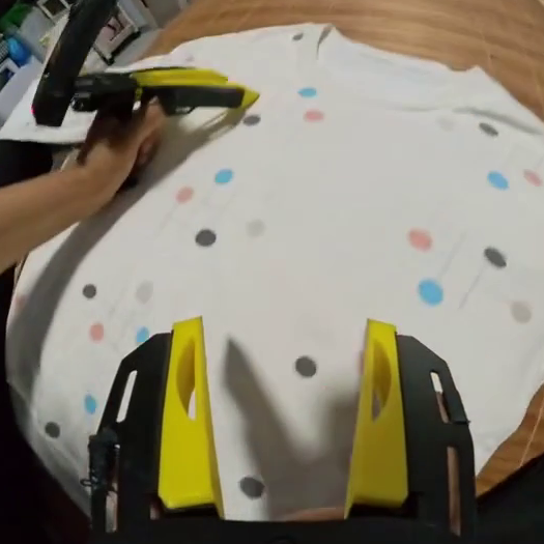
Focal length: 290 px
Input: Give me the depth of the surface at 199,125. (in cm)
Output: Approximately 37.1 cm.
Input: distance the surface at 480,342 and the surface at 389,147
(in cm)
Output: Approximately 21.7 cm.
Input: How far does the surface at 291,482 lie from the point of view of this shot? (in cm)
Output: Approximately 20.8 cm.
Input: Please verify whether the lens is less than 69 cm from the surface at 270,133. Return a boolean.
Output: True
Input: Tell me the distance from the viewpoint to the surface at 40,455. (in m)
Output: Approximately 0.287 m.
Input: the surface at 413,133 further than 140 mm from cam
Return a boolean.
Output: True
